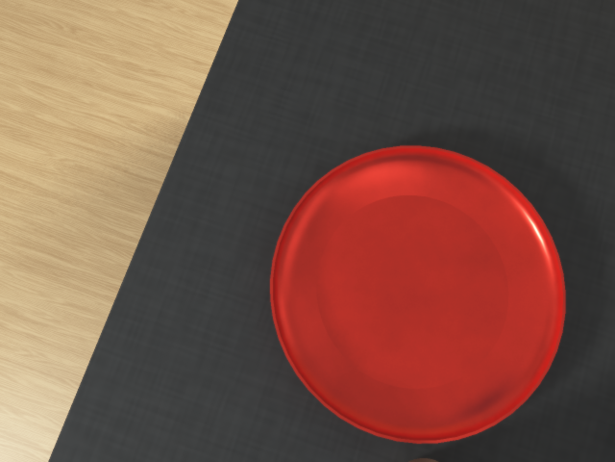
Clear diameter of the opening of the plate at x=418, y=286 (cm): 20.4
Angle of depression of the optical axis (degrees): 79
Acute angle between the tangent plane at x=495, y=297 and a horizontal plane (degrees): 0
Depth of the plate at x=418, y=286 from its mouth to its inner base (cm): 1.8
